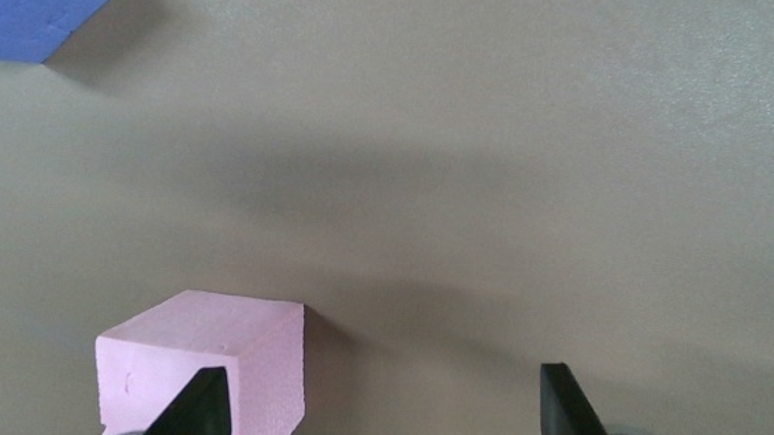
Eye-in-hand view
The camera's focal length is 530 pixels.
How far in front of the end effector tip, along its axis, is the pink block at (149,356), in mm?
approx. 39 millimeters

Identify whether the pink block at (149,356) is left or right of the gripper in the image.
left

